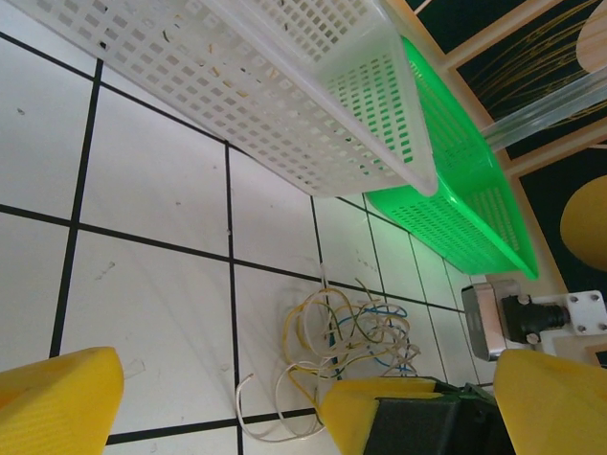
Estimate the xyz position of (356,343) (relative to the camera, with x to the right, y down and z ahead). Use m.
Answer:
(0.046, 0.100, 0.328)

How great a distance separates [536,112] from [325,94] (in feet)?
2.386

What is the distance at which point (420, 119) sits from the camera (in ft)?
1.197

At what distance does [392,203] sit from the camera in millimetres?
438

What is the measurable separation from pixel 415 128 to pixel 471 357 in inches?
13.20

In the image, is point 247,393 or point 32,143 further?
point 247,393

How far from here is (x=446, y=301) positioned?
0.518 metres

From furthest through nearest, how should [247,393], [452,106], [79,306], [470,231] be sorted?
[452,106] → [470,231] → [247,393] → [79,306]

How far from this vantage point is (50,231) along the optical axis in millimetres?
181

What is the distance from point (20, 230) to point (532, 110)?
870mm

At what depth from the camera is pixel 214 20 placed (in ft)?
0.618

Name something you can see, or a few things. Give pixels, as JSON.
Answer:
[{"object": "tangled cables", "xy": [351, 332]}]

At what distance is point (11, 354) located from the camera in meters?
0.153

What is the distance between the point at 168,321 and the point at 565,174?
2.599ft

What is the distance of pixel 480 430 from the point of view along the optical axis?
0.560 feet

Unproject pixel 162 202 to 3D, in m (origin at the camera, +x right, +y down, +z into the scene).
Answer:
(-0.088, -0.016, 0.236)

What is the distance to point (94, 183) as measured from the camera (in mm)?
207

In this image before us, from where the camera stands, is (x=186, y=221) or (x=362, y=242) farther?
(x=362, y=242)
